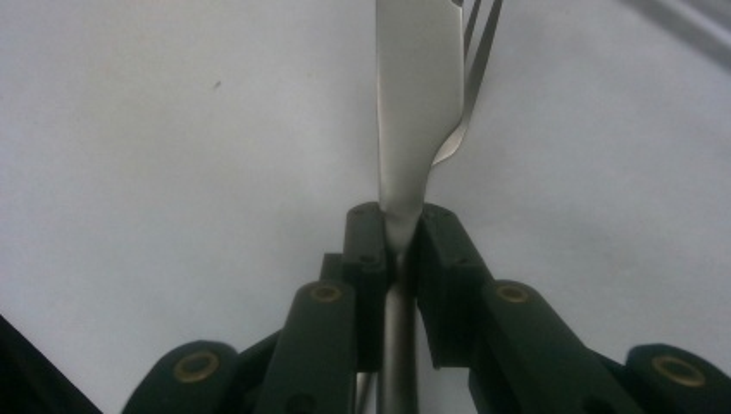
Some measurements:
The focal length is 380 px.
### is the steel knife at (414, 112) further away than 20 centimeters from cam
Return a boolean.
False

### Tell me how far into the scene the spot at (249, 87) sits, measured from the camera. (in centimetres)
It's about 14.2 centimeters away.

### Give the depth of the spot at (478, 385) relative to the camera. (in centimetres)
Close to 7.1 centimeters.

